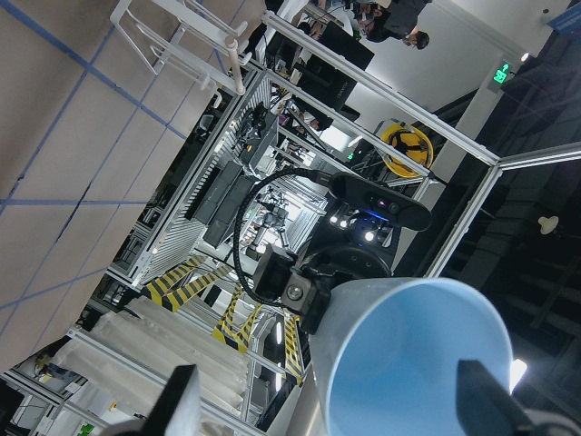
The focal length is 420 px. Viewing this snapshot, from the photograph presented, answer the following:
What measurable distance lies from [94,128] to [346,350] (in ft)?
2.286

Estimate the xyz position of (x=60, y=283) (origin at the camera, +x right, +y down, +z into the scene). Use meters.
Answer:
(-0.573, 0.158, 1.036)

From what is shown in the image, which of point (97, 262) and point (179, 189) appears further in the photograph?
point (179, 189)

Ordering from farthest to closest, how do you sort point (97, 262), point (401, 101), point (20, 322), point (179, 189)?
point (179, 189) → point (401, 101) → point (97, 262) → point (20, 322)

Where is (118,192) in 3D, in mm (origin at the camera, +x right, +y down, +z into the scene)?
(-437, -69, 1054)

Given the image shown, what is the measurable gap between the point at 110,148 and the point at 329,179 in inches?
26.14

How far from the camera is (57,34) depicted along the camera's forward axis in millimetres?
535

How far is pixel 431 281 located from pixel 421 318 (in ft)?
0.125

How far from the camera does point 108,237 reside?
1186mm

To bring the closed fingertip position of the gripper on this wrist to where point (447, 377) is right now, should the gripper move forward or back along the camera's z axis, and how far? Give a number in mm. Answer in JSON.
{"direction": "forward", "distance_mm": 37}

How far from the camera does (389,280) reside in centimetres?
18.4

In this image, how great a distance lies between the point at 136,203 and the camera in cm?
123.5

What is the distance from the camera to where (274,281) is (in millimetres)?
248

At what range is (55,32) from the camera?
1.738 ft

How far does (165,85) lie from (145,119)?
0.290ft

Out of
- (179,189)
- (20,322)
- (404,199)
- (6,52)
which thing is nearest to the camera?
(404,199)

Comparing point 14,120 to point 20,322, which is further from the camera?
point 20,322

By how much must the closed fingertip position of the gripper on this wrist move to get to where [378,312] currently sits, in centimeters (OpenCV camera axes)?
(3.5, -0.6, 7.3)

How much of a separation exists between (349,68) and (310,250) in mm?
1092

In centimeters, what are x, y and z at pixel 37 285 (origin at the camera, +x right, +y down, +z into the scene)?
(-55.7, 14.4, 91.7)

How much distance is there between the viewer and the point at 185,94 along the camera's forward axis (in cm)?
110.0

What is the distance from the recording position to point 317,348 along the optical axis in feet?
0.669

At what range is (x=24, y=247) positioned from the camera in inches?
30.17

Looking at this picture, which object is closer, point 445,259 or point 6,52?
point 6,52

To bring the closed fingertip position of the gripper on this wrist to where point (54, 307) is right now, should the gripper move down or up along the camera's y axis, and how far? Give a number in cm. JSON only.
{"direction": "down", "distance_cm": 16.9}

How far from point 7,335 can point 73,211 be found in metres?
0.323

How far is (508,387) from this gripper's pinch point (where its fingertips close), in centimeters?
8.0
